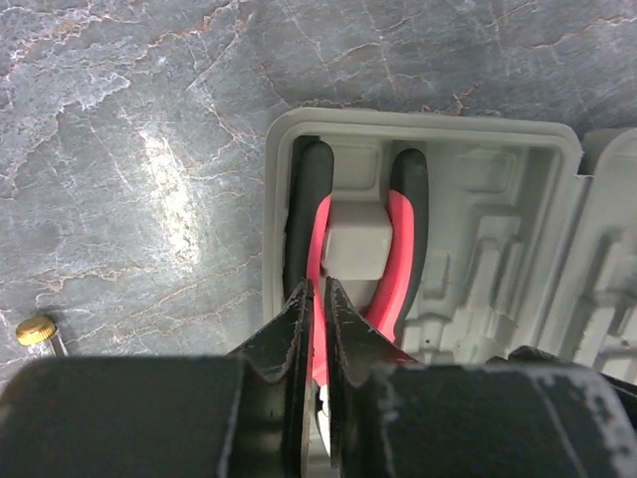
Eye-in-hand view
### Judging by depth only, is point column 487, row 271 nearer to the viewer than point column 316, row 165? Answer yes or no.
no

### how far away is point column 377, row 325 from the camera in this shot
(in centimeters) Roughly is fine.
17 centimeters

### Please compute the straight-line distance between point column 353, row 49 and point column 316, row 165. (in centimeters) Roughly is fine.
5 centimeters

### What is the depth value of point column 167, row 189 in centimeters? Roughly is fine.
16 centimeters

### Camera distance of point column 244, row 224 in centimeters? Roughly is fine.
17 centimeters

